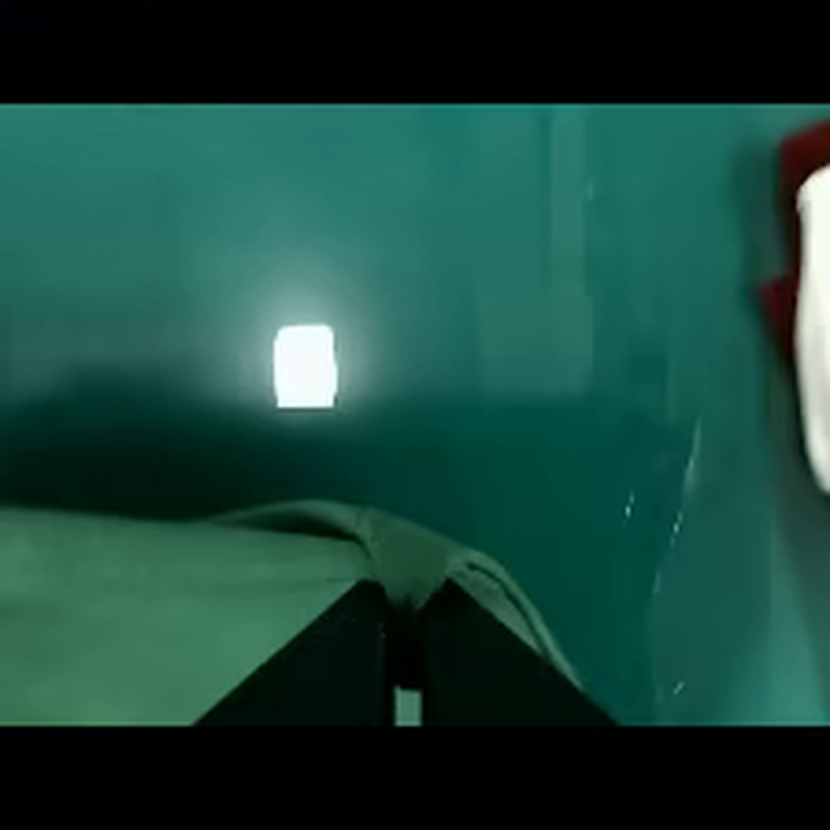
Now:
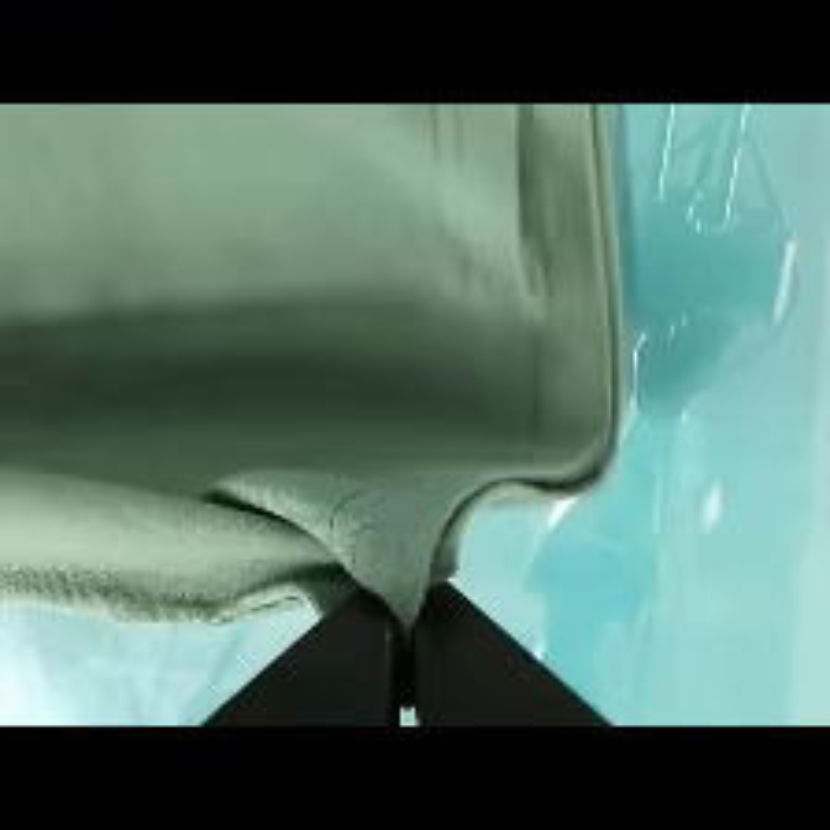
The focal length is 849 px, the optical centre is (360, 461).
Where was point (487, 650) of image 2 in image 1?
on the gripper
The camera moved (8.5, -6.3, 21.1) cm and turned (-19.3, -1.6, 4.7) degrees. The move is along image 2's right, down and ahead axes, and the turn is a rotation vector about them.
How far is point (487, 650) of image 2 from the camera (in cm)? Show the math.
In image 1: it moves with the camera, so can't triangulate
Depth ~ 12.8 cm
